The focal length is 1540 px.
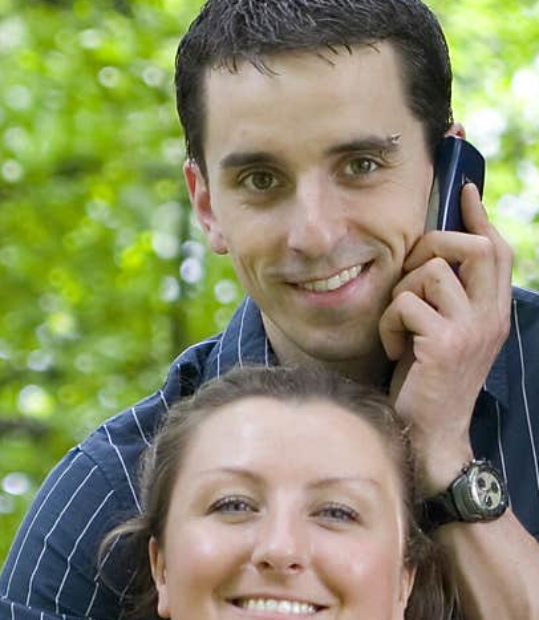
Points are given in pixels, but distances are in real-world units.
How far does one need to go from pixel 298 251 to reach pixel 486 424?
0.44 metres

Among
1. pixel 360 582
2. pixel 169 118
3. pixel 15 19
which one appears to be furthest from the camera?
pixel 15 19

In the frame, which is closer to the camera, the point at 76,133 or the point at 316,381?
the point at 316,381

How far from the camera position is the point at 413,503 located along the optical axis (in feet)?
7.79

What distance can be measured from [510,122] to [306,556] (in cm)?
553

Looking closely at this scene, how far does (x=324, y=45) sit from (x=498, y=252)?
451mm

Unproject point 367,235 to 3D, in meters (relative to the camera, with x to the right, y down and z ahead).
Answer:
(0.17, -0.13, 2.62)

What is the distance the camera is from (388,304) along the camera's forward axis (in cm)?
264

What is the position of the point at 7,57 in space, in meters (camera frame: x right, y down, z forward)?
(-1.72, -1.65, 10.13)

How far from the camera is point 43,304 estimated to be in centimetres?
924

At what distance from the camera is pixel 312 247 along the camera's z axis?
8.45ft

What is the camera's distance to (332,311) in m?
2.65

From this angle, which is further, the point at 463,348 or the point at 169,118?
the point at 169,118

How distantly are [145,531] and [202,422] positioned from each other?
0.22 m

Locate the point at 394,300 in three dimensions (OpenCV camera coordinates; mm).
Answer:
(210, -15, 2575)

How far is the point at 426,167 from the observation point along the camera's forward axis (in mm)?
2729

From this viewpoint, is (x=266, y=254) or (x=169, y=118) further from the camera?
(x=169, y=118)

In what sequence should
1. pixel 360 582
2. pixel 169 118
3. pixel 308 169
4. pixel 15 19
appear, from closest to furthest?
pixel 360 582, pixel 308 169, pixel 169 118, pixel 15 19

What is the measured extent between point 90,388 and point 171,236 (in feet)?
3.14

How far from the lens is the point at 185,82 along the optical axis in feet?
9.28

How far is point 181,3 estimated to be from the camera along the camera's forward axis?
26.5 feet

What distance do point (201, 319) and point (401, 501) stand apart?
5.86m

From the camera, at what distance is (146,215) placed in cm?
886
